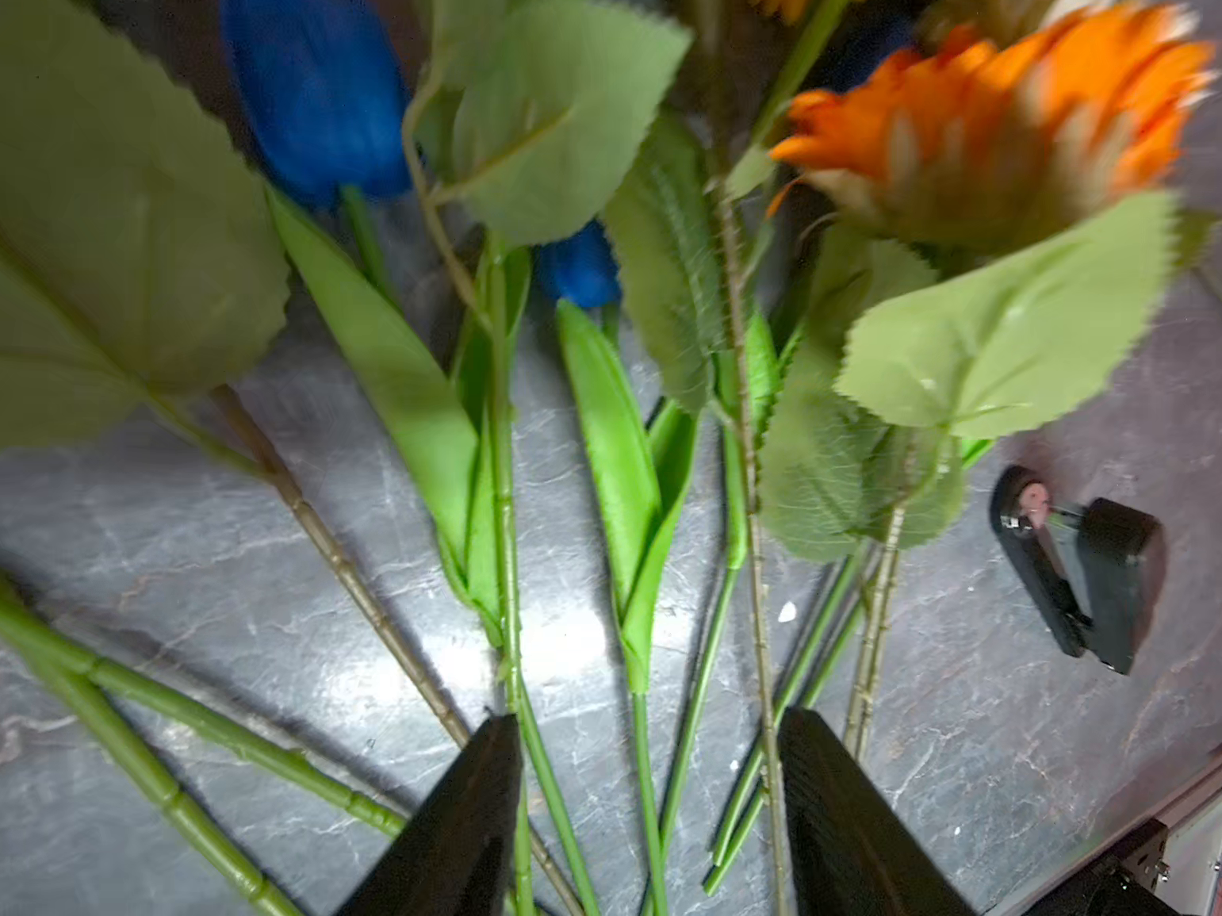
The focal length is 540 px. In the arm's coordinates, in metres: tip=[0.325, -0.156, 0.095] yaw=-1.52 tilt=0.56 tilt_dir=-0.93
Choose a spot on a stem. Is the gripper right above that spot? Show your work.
Stem: pixel (638, 699)
Spot straight below the gripper: (528, 567)
Offset right in the image ≈ 0.034 m
Offset up in the image ≈ -0.048 m
Image right, in the arm's axes = (cos(yaw), sin(yaw)) = (cos(-1.52), sin(-1.52)) = (0.051, -0.999)
Image up, in the arm's axes = (-sin(yaw), cos(yaw)) = (0.999, 0.051)
Move = offset right * image right + offset up * image up = 0.034 * (0.051, -0.999) + (-0.048) * (0.999, 0.051) = (-0.046, -0.036) m
Goal = tip + move = (0.325, -0.156) + (-0.046, -0.036) = (0.279, -0.192) m
Distance to move = sqrt((-0.046)^2 + (-0.036)^2) = 0.058 m
Lined up (within 0.02 m)? 0.058 >= 0.02, so no
